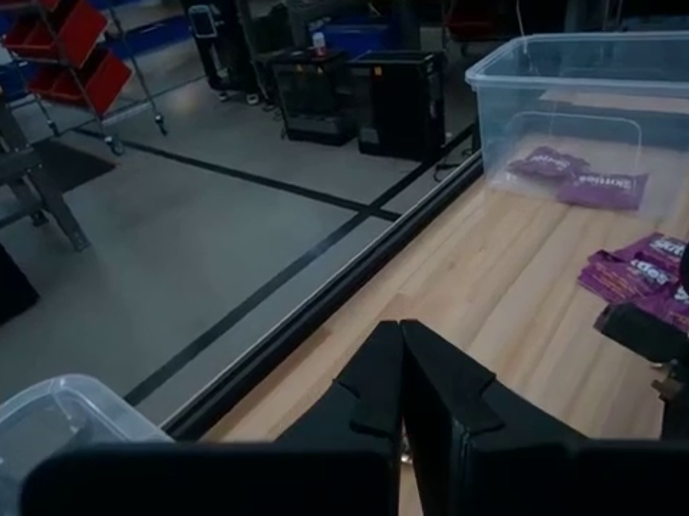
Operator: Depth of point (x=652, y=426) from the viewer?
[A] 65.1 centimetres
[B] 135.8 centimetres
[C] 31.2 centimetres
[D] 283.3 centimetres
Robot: [C]
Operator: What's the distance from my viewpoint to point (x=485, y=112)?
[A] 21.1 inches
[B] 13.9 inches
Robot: [A]
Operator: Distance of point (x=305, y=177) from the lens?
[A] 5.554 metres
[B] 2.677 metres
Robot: [B]
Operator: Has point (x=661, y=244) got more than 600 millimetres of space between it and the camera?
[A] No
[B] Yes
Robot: [A]
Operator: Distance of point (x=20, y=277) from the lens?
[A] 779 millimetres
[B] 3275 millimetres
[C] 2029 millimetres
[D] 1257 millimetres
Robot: [C]
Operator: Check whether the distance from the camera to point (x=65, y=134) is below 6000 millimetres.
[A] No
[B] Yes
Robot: [B]
